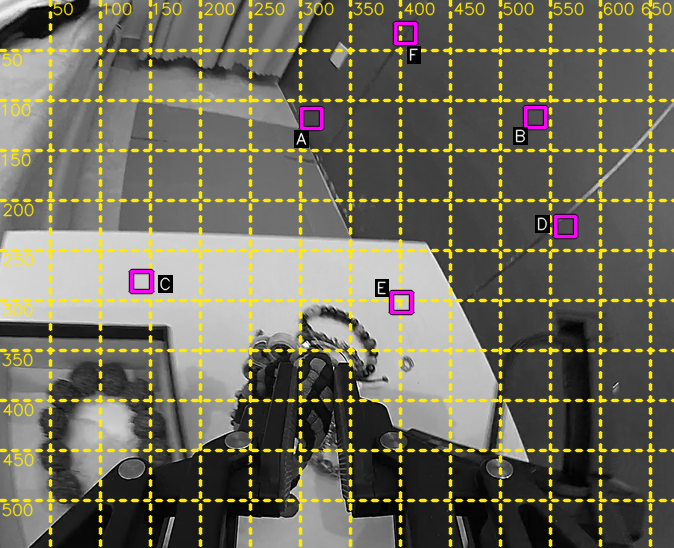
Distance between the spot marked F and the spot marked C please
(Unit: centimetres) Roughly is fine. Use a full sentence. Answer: The spot marked F and the spot marked C are 109 cm apart.
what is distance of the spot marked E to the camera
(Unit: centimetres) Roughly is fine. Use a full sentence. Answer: Looking through the camera, the spot marked E is about 35 cm away.
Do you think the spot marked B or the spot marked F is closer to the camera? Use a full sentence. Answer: Comparing the spot marked B and the spot marked F, the smaller distance from the camera belongs to the spot marked B.
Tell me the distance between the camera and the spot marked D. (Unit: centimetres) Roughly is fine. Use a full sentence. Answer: In camera coordinates, the spot marked D has a depth of 58 cm.
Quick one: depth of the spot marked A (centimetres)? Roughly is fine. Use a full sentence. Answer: The depth at the spot marked A is 133 cm.
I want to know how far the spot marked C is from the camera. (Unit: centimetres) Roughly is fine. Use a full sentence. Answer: Judging by eye, the spot marked C is 22 cm from the camera.
